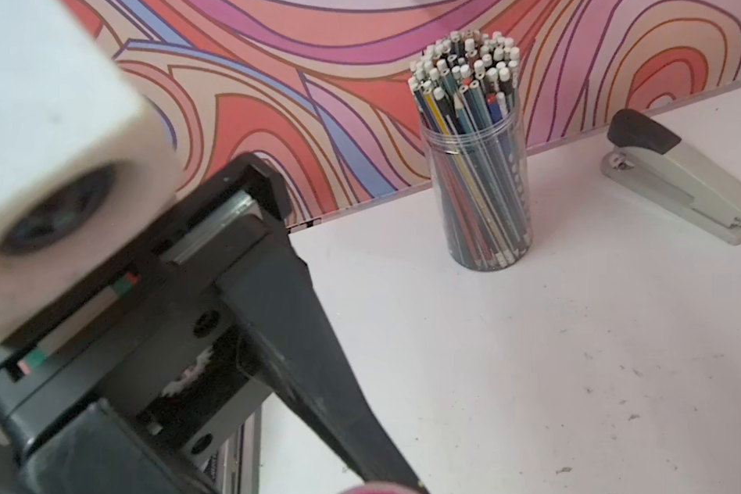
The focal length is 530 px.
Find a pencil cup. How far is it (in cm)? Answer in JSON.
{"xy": [476, 160], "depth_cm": 42.6}
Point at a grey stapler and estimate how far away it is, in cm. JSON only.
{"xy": [653, 163], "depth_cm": 48.8}
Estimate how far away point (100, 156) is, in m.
0.061
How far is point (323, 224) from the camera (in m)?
0.615
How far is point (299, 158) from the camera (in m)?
0.642
